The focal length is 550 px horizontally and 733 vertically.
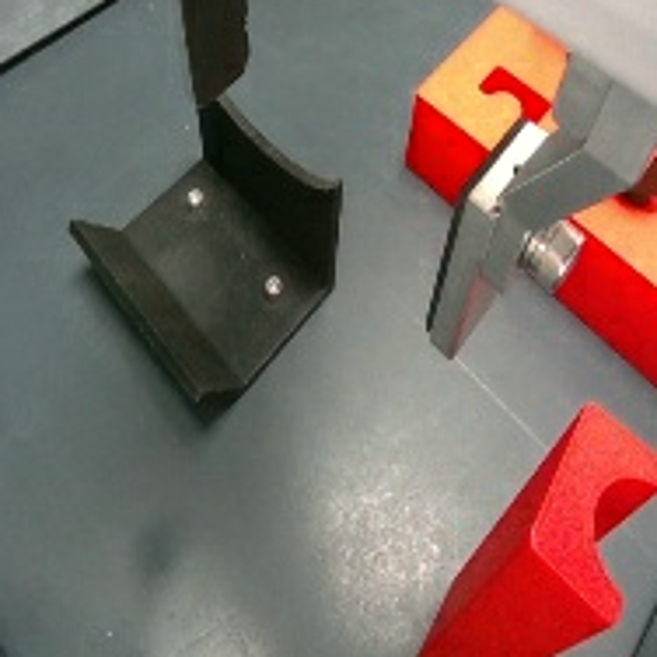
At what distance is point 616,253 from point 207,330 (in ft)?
0.763

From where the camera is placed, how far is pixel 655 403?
0.327 metres

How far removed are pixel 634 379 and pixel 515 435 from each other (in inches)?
3.20

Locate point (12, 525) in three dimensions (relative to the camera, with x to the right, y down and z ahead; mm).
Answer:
(-165, 77, 278)

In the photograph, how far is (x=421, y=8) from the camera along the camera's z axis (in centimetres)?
46.6

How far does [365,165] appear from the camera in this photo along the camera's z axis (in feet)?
1.277

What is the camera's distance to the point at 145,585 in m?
0.271

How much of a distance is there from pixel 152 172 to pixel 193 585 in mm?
215

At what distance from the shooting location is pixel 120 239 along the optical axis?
33.6cm

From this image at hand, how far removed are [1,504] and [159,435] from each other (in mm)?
85

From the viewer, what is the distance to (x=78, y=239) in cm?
30.9

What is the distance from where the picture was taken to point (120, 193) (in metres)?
0.369

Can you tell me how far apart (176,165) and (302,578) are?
0.753ft

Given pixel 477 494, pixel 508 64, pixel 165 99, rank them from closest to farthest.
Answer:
pixel 477 494
pixel 508 64
pixel 165 99

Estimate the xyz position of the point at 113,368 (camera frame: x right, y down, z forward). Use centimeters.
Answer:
(-12.7, 1.8, 31.7)

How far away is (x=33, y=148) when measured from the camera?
15.02 inches

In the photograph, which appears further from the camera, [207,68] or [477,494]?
[477,494]

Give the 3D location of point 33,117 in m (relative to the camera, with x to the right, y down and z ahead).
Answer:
(-0.224, -0.120, 0.394)

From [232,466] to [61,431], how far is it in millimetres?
98

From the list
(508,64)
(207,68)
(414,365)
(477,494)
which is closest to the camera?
(207,68)

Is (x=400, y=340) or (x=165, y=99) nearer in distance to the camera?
(x=400, y=340)

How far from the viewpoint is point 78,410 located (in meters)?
0.305
